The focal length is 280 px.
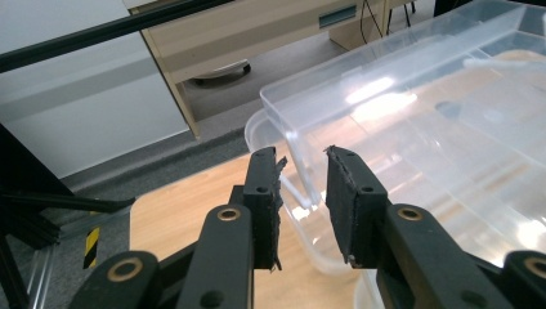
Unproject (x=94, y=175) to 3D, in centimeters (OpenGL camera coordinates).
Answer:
(-88.8, -11.2, -138.6)

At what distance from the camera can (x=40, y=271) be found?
1081 millimetres

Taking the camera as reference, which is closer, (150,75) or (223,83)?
(150,75)

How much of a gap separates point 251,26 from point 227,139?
0.56m

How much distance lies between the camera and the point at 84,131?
1.25 meters

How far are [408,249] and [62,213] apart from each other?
159.6 centimetres

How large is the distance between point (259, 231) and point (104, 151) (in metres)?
1.50

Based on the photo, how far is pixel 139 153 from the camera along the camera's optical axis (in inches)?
55.46

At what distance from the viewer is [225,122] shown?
1.54 m

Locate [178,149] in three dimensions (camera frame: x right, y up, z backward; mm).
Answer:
(-491, 17, -1460)

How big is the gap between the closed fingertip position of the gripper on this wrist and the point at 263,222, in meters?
0.04

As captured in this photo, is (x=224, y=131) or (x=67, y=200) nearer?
(x=67, y=200)

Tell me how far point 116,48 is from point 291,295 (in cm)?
117.5

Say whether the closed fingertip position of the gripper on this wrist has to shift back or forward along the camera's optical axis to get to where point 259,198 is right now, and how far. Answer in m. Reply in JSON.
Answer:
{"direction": "back", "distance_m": 0.037}

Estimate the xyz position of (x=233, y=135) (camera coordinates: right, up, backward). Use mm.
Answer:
(-201, 92, -1464)

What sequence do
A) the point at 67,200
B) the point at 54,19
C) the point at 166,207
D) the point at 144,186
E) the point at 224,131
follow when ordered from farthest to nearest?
the point at 224,131 > the point at 144,186 > the point at 67,200 > the point at 54,19 > the point at 166,207

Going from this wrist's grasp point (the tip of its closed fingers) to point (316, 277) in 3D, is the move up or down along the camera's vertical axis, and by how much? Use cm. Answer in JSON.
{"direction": "down", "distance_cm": 13.5}

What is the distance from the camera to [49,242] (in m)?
1.15

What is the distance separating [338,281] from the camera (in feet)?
1.02

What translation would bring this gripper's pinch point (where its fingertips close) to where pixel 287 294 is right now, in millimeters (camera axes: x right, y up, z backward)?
(7, -151, -198)

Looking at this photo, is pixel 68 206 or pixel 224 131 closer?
pixel 68 206

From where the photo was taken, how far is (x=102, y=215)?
4.043ft

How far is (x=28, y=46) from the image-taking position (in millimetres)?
771

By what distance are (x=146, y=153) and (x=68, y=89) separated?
0.44m

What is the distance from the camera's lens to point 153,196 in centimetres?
44.9

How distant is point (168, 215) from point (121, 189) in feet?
3.54

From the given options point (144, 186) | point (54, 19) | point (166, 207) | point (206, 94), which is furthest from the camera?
point (206, 94)
